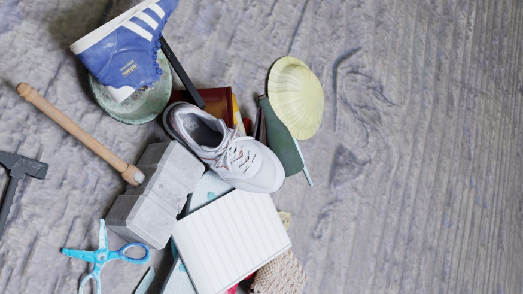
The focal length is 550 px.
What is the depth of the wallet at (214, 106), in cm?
97.0
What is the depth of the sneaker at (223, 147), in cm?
89.6
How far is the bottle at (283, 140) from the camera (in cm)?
112.0
